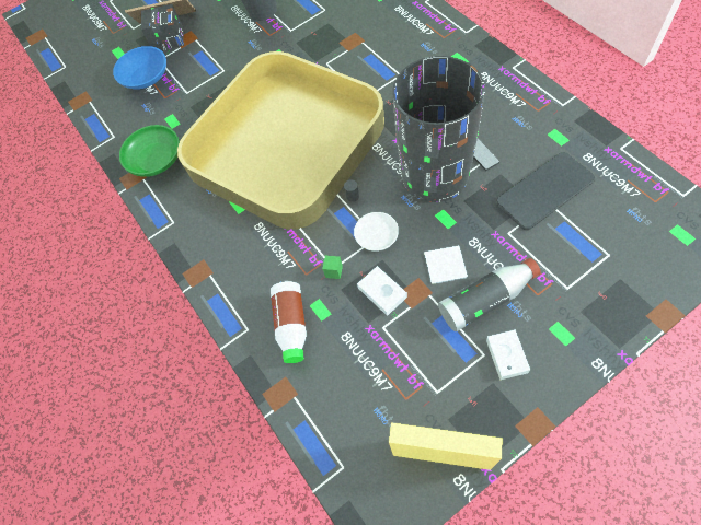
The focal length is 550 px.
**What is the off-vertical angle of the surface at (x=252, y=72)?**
1 deg

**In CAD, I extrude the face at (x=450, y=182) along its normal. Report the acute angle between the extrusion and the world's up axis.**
87 deg

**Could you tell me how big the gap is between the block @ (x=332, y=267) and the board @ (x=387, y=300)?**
3.4 centimetres

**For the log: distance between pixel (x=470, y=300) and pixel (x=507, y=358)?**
9.8 centimetres

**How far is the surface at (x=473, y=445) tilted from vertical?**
90 deg

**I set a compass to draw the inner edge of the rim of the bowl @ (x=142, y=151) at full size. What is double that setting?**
11.0 centimetres

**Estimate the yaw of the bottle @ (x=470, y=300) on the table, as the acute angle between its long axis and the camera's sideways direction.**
29 deg

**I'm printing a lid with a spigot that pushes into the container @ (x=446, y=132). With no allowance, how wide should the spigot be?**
12.4 centimetres

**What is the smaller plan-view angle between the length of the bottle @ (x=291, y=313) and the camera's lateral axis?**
81 deg

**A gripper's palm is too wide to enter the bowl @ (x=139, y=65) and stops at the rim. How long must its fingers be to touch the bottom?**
2.7 centimetres

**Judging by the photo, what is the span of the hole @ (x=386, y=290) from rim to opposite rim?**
2.2 centimetres

